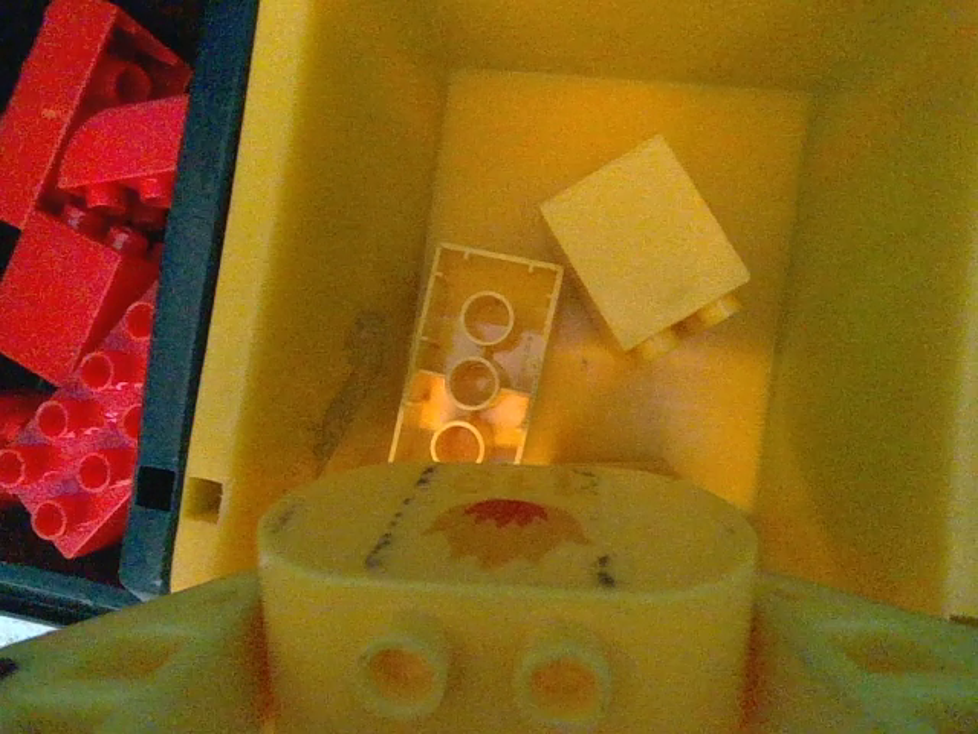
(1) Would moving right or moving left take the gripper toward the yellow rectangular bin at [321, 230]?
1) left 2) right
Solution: 1)
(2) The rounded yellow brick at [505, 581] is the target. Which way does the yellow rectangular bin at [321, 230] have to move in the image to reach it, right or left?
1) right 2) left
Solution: 1)
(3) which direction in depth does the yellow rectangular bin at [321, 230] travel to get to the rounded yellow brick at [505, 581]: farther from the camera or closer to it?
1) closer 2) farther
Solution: 1)
